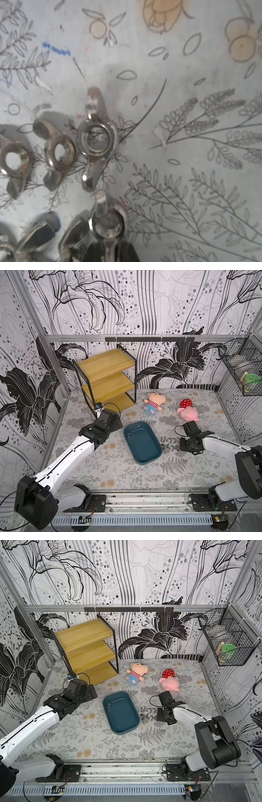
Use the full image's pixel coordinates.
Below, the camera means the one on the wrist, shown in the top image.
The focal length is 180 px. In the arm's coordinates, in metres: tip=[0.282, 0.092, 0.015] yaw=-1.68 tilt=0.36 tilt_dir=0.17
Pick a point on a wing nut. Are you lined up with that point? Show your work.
Wing nut: at (108, 226)
Where the gripper would land: (110, 253)
Offset right in the image ≈ -0.002 m
Offset up in the image ≈ 0.014 m
Image right, in the arm's axes = (cos(yaw), sin(yaw)) = (cos(-1.68), sin(-1.68)) = (-0.109, -0.994)
Image up, in the arm's axes = (-sin(yaw), cos(yaw)) = (0.994, -0.109)
Move = offset right × image right + offset up × image up = -0.002 × (-0.109, -0.994) + 0.014 × (0.994, -0.109) = (0.014, 0.000) m
Goal = tip + move = (0.282, 0.092) + (0.014, 0.000) = (0.296, 0.092) m
Length of the move = √(0.014² + 0.000²) = 0.014 m
Lined up (within 0.02 m)? 0.014 < 0.02, so yes
